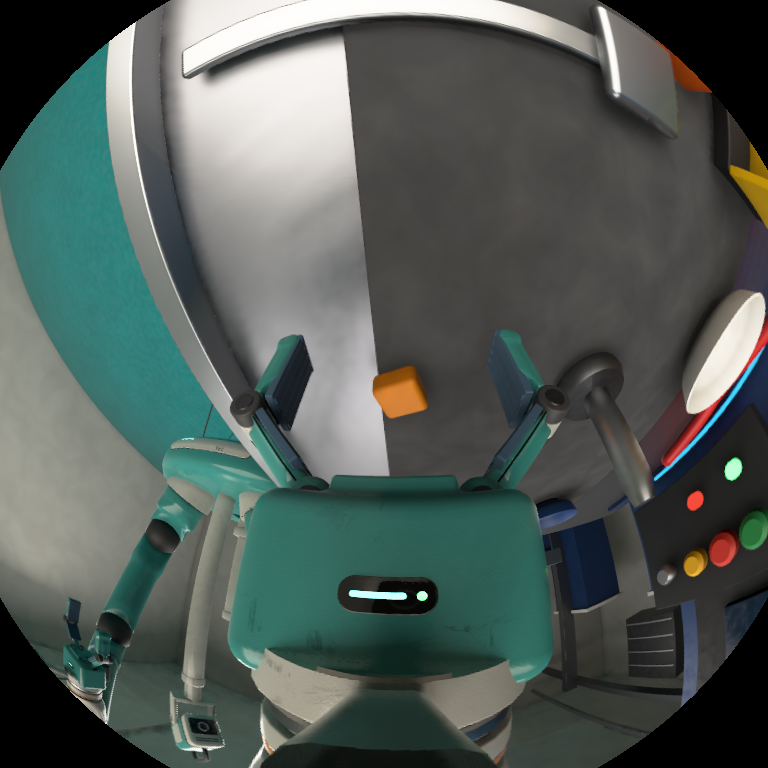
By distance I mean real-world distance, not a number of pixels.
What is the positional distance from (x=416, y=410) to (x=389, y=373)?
1.20 inches

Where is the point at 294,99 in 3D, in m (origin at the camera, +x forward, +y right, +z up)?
(0.066, -0.041, 0.131)

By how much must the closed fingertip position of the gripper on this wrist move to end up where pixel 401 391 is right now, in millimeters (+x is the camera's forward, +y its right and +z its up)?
(26, 3, -23)

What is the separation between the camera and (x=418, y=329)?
0.496ft

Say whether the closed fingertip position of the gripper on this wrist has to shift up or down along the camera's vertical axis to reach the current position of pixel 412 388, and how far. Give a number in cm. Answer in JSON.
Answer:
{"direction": "down", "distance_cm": 2.1}

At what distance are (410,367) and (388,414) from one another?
0.117ft

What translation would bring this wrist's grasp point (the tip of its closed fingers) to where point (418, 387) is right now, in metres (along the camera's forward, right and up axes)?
(0.026, 0.014, -0.020)

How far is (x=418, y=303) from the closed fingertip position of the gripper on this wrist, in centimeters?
2.8

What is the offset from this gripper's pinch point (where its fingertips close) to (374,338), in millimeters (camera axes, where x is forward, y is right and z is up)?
(22, -13, 9)

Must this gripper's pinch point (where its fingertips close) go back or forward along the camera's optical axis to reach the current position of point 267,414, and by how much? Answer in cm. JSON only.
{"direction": "back", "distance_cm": 4.2}

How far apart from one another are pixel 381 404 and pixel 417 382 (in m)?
0.028

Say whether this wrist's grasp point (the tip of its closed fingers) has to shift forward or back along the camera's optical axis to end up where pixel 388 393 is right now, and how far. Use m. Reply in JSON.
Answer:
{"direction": "forward", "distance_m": 0.028}

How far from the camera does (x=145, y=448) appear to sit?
2392 millimetres

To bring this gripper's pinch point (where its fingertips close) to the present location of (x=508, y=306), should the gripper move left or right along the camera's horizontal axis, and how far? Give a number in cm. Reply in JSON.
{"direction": "right", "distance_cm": 6.4}

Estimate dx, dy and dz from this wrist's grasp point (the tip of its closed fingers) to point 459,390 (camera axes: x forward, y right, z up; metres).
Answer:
(0.050, 0.047, -0.023)

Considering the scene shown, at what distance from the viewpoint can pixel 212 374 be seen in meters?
0.153

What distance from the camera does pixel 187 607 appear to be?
2405 millimetres

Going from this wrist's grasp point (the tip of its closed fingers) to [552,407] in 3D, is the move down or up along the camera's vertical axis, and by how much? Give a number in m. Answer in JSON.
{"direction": "down", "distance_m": 0.027}

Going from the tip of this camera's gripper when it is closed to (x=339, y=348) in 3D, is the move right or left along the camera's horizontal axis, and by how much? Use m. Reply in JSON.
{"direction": "left", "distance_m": 0.036}

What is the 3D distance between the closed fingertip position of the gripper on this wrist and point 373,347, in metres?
0.037
